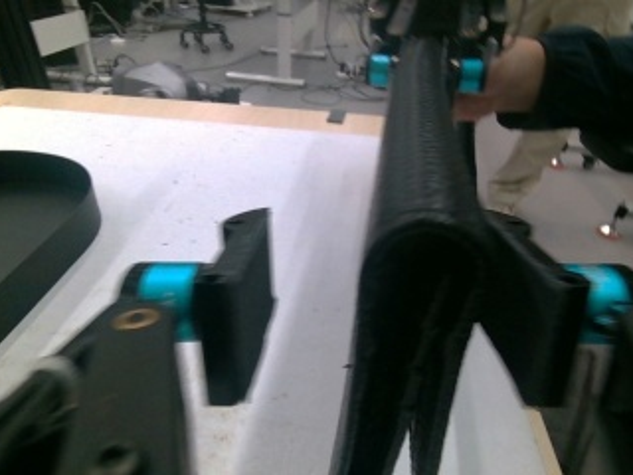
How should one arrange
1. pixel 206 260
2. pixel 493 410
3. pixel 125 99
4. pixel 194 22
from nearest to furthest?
pixel 493 410 → pixel 206 260 → pixel 125 99 → pixel 194 22

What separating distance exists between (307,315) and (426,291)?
0.196 metres

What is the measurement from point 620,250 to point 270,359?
1.654 meters

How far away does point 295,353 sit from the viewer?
0.234 meters

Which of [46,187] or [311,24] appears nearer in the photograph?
[46,187]

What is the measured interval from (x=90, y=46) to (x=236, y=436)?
279.4 cm

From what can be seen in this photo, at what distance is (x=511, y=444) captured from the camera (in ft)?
0.641

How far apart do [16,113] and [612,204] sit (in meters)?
1.970

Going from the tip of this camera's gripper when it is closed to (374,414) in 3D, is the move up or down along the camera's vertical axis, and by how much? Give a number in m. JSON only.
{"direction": "down", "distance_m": 0.025}

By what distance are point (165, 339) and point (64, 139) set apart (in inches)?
17.77

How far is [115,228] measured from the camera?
31.8cm

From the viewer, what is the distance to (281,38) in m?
2.456

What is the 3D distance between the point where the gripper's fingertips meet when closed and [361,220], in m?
0.230

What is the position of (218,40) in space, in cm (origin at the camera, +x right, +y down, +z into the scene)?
(-77.4, -156.3, 342.9)

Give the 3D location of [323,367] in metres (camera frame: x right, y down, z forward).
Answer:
(0.004, 0.068, 0.227)

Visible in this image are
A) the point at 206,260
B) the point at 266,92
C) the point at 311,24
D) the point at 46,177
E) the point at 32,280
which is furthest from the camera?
the point at 311,24

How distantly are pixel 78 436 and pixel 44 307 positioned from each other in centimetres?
24.2

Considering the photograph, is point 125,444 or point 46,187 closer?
point 125,444

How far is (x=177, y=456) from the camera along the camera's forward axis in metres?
0.049

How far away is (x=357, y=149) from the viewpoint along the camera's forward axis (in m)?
0.447

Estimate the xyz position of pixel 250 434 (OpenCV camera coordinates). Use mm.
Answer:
(-30, 90, 196)

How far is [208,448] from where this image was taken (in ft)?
0.625

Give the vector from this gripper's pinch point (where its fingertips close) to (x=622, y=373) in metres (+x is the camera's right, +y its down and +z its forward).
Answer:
(0.034, 0.014, -0.048)

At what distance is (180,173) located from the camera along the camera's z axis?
1.278 ft

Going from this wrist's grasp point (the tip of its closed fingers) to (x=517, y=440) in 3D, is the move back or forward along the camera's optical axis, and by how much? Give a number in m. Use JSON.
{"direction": "forward", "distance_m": 0.084}

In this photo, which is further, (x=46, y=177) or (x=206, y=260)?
(x=46, y=177)

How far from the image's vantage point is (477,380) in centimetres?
22.3
